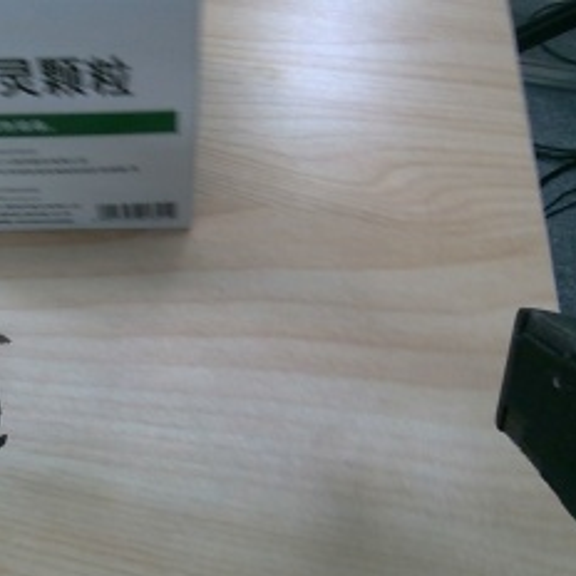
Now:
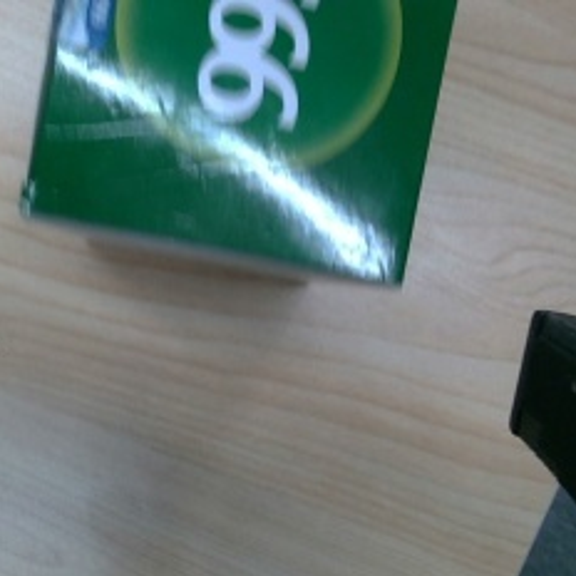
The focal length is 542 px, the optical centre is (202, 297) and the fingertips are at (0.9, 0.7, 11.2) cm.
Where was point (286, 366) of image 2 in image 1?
[186, 317]
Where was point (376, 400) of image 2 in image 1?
[305, 335]
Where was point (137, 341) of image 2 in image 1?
[1, 323]
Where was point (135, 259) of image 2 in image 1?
out of view
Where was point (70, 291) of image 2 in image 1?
out of view
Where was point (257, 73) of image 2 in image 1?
out of view
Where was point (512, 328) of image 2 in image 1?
[425, 236]
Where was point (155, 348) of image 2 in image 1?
[23, 327]
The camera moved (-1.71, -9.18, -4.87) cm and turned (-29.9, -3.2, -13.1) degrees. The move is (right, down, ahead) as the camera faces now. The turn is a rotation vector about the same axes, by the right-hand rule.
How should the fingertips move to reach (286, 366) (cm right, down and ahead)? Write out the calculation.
Match in image 1: (186, 317)
Lens distortion: small
Without the rotation = (186, 317) rotated by (29.9, 3.2, 13.1) degrees = (248, 13)
Shift in y = 13 - 366 = -353 px
Pixels from centre = 13 - 297 = -284 px
Depth = (focal length · move down - pixels from centre · move ahead) / shift = (542 · (-9.18) - (-284) · (-4.87)) / (-353) = (-4975.56 - 1383.08) / (-353) = -6358.64 / (-353) = 18.0 cm
Right of the camera = (x - centre x) · depth / focal length = (286 - 202) · 18.0 / 542 = 2.8 cm
Down from the camera = (y - centre y) · depth / focal length = (366 - 297) · 18.0 / 542 = 2.3 cm
From the fingertips = (right, down, depth) - fingertips = (2.8, 2.3, 18.0) - (0.9, 0.7, 11.2) = (1.9, 1.6, 6.8) cm
Between the fingers? no
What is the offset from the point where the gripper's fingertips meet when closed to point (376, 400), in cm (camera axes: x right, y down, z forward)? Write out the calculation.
Match in image 1: (305, 335)
Lens distortion: small
Without the rotation = (305, 335) rotated by (29.9, 3.2, 13.1) degrees = (371, 66)
Shift in y = 66 - 400 = -334 px
Pixels from centre = 66 - 297 = -231 px
Depth = (focal length · move down - pixels from centre · move ahead) / shift = (542 · (-9.18) - (-231) · (-4.87)) / (-334) = (-4975.56 - 1124.97) / (-334) = -6100.53 / (-334) = 18.3 cm
Right of the camera = (x - centre x) · depth / focal length = (376 - 202) · 18.3 / 542 = 5.9 cm
Down from the camera = (y - centre y) · depth / focal length = (400 - 297) · 18.3 / 542 = 3.5 cm
From the fingertips = (right, down, depth) - fingertips = (5.9, 3.5, 18.3) - (0.9, 0.7, 11.2) = (5.0, 2.8, 7.1) cm
Between the fingers? no
